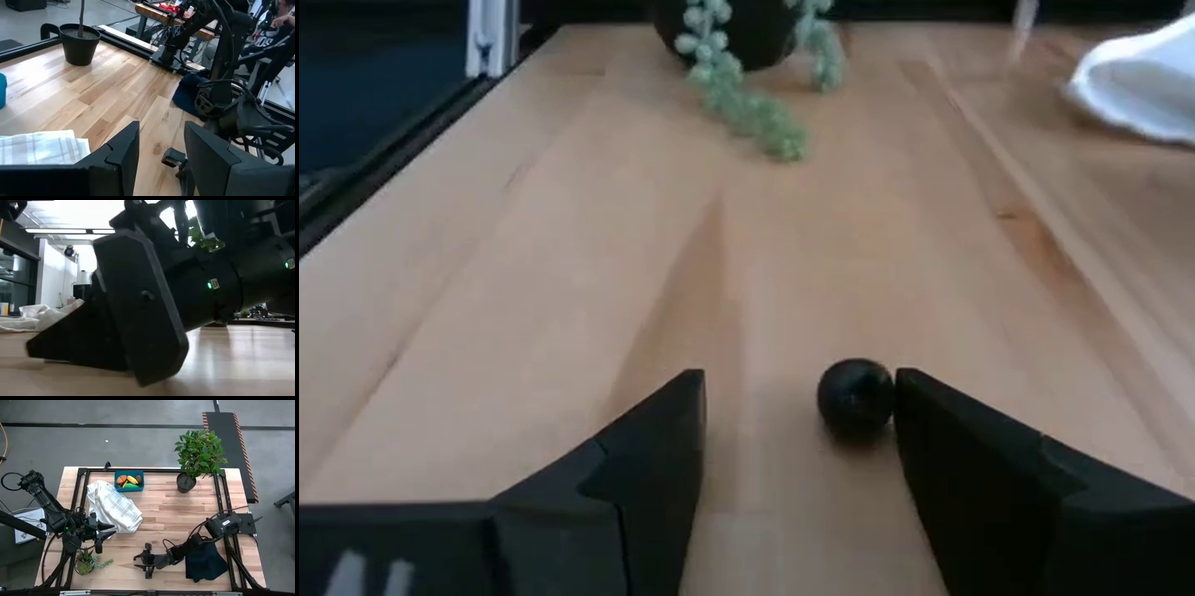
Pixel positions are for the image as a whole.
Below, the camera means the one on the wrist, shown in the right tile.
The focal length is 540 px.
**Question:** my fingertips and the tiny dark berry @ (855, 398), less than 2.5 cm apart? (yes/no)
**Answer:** yes

